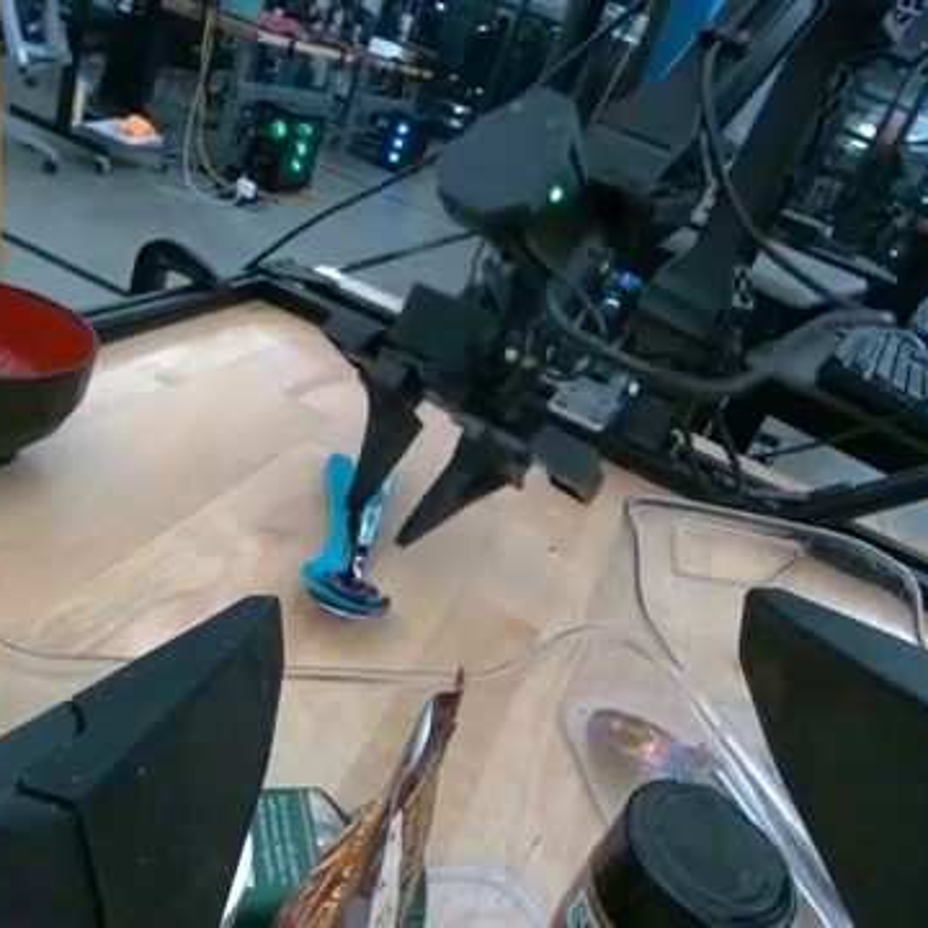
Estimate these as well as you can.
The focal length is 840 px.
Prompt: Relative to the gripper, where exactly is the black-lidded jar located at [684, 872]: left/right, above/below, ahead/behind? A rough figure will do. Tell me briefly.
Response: Looks like 5 cm right, 10 cm down and 5 cm forward.

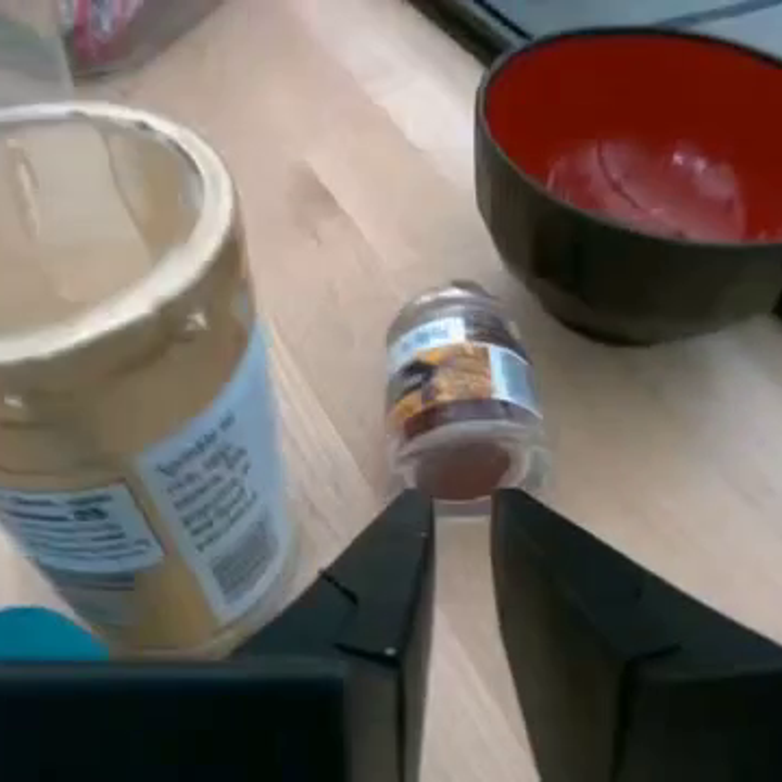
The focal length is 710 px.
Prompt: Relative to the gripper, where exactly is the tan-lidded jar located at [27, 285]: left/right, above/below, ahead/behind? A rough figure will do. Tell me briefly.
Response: Looks like 7 cm left, 3 cm up and 1 cm forward.

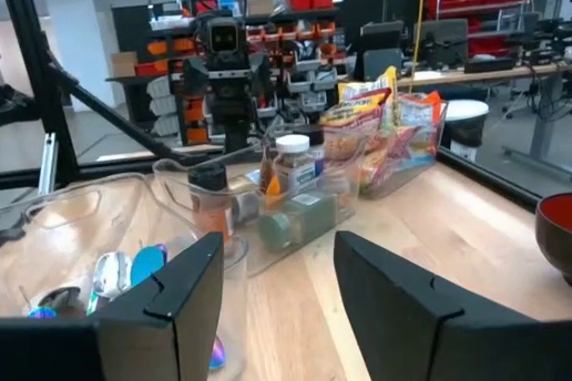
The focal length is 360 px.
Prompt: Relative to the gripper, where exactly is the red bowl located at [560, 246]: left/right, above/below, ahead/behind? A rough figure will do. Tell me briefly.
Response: Looks like 26 cm right, 10 cm down and 17 cm forward.

